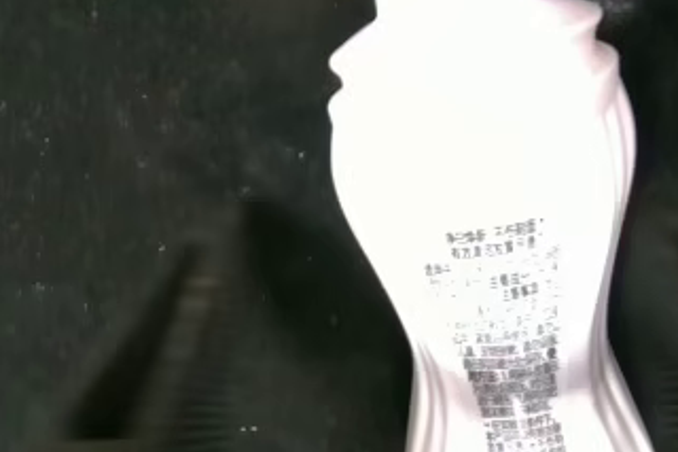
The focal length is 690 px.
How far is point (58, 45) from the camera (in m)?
0.114
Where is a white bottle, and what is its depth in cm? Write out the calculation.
Pixel: (479, 105)
Opposite edges: (370, 258), (617, 236)
Size in pixels = sqrt((617 - 370)**2 + (258 - 236)**2) = 248 px
True size ~ 3.2 cm
Distance from the camera = focal length * true size / size in pixels = 690 * 3.2 / 248 = 8.9 cm
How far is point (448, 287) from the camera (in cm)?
8.9
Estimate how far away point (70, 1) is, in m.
0.111
